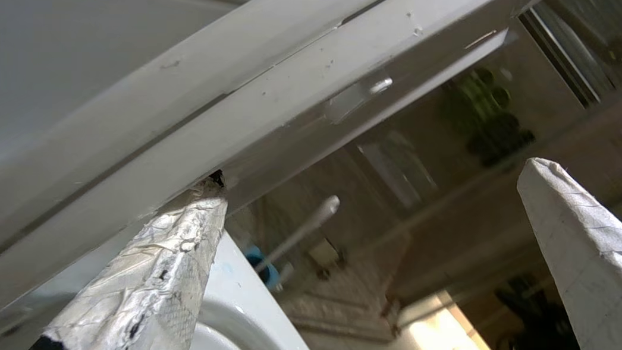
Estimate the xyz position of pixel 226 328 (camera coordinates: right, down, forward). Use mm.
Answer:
(-116, 215, 532)

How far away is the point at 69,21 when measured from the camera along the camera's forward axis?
21.4cm

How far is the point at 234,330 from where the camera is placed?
0.53 m

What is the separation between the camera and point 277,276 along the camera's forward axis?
0.91 metres

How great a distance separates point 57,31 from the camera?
0.21 m

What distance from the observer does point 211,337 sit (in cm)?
53.5

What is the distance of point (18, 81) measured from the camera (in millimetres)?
229

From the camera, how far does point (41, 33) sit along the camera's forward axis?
0.21m

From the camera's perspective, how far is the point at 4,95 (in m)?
0.23

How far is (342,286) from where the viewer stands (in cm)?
135.0
